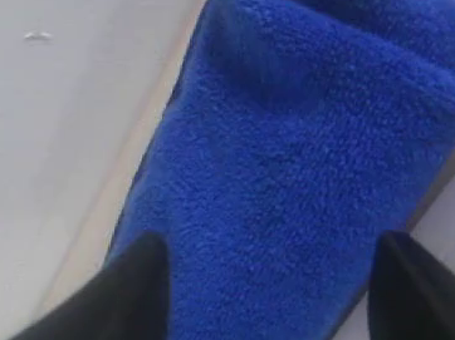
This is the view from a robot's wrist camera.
How long is a straight line from the fingertips to the cloth located at (x=313, y=119)? (Unit: cm)
Answer:
4.3 cm.
